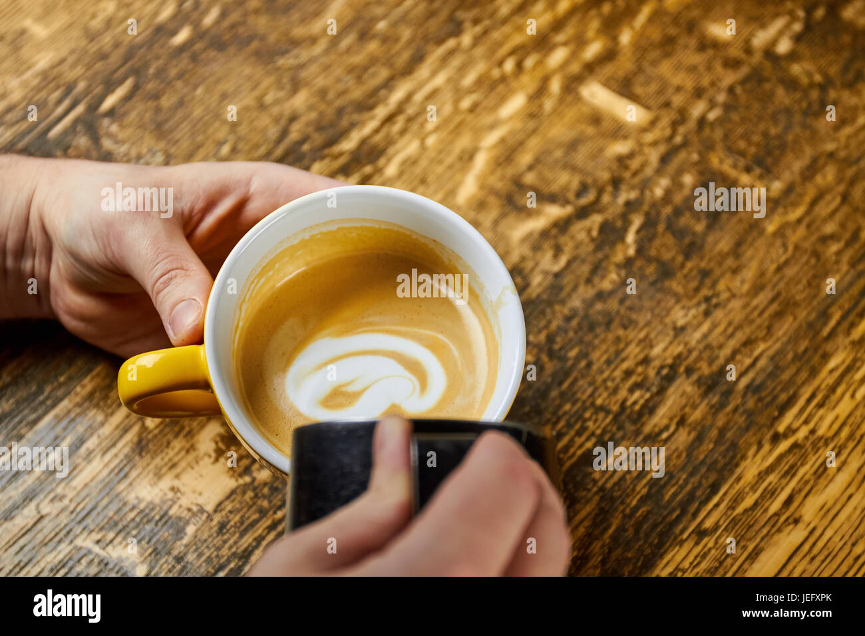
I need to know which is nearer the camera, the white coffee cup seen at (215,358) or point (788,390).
the white coffee cup seen at (215,358)

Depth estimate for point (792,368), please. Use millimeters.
about 373 millimeters

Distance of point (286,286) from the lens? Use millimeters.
about 322 millimeters

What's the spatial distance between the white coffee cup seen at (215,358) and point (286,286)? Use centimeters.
about 5.7 centimeters

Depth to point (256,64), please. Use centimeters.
about 40.4 centimeters

